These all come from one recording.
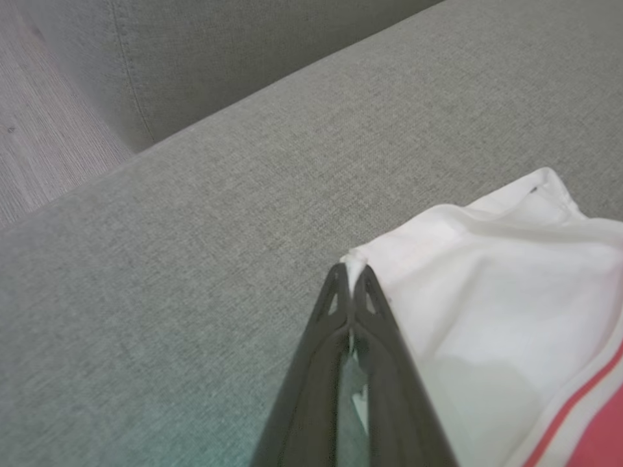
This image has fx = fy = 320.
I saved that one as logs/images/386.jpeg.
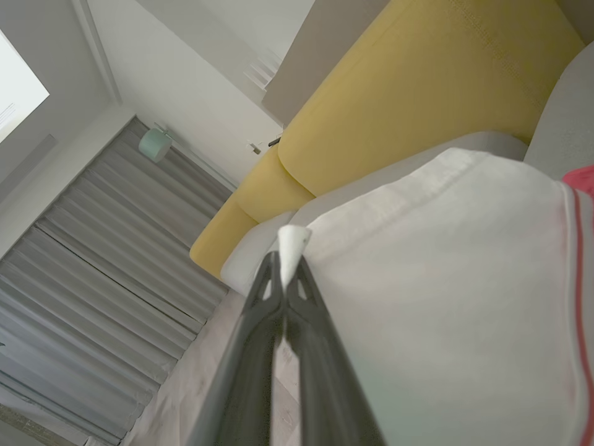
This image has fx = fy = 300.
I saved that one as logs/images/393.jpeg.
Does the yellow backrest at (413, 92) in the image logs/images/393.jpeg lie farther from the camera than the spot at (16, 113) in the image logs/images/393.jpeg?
nope
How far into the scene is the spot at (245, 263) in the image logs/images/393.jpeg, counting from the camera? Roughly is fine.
183 cm
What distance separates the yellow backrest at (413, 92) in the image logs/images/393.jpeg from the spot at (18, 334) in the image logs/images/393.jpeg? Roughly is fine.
374 cm
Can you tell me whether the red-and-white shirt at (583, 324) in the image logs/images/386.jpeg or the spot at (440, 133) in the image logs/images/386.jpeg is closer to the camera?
the red-and-white shirt at (583, 324) in the image logs/images/386.jpeg
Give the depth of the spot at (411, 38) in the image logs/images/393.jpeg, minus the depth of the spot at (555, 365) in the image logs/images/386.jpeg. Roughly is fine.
60 cm
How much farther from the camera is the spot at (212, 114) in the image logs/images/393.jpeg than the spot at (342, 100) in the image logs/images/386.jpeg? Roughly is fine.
205 cm
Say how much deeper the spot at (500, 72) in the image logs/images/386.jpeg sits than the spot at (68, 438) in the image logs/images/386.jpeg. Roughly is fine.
7 cm
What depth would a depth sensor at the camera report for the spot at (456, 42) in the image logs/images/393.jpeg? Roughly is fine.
65 cm
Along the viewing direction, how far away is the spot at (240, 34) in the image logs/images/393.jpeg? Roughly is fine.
178 cm
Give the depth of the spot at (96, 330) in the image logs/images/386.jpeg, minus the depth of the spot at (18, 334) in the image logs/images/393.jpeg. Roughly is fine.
-251 cm
